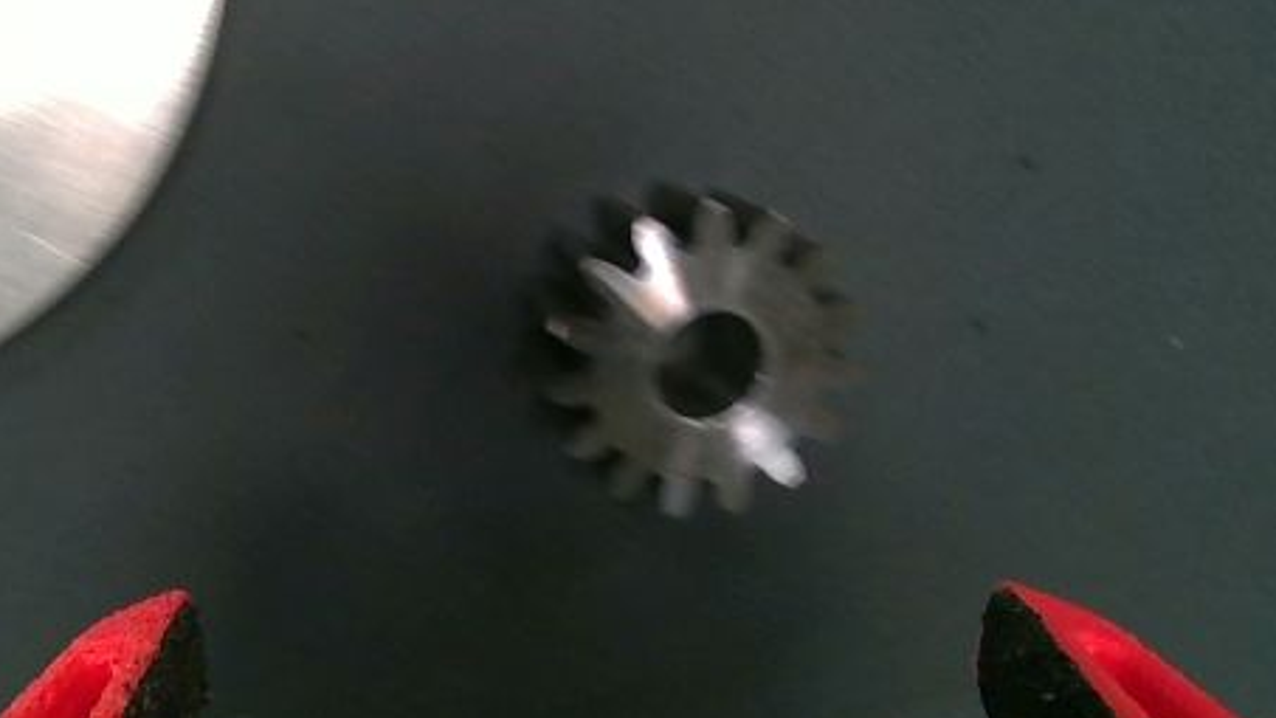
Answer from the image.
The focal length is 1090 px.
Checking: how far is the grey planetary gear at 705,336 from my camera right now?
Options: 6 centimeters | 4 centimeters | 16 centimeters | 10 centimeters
16 centimeters
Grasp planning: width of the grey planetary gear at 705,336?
4 centimeters
